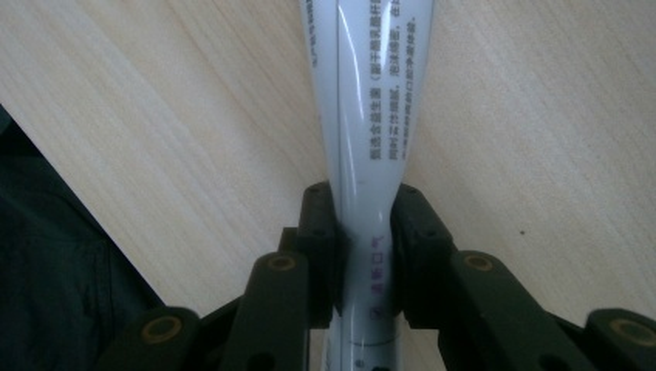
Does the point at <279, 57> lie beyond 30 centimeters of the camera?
no
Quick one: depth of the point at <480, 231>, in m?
around 0.11 meters
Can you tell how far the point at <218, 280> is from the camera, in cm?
around 13 centimeters
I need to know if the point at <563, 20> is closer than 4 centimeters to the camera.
no
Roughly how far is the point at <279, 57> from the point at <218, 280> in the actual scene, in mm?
around 88 millimeters
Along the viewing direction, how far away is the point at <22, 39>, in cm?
around 12 centimeters
